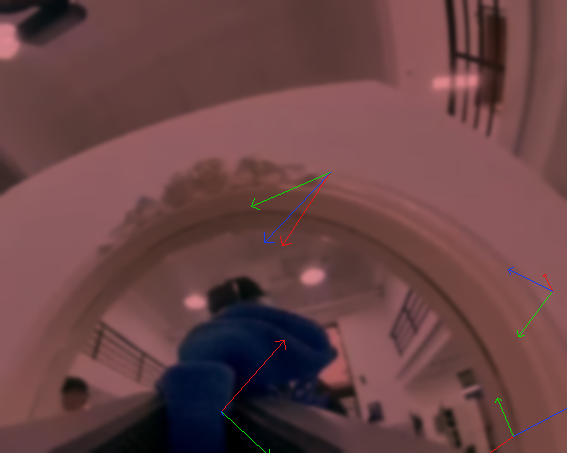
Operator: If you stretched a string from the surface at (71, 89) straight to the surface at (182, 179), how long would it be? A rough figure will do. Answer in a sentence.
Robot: The Euclidean distance from the surface at (71, 89) to the surface at (182, 179) measures 4.1 meters.
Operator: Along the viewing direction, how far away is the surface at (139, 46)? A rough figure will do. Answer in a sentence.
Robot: The camera sees the surface at (139, 46) at a depth of 2.6 meters.
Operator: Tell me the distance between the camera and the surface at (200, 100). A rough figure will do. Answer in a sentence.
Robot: The z-distance from the camera to the surface at (200, 100) is 3.5 meters.
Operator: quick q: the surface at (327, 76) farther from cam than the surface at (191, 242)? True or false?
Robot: True
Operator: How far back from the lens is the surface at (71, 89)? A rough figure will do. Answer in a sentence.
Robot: The distance between the lens and the surface at (71, 89) is 2.6 meters.
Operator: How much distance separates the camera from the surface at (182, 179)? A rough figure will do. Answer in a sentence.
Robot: The z-distance from the camera to the surface at (182, 179) is 0.3 meters.
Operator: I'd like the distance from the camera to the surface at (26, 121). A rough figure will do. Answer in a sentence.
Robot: The distance between the camera and the surface at (26, 121) comes out to 2.4 meters.
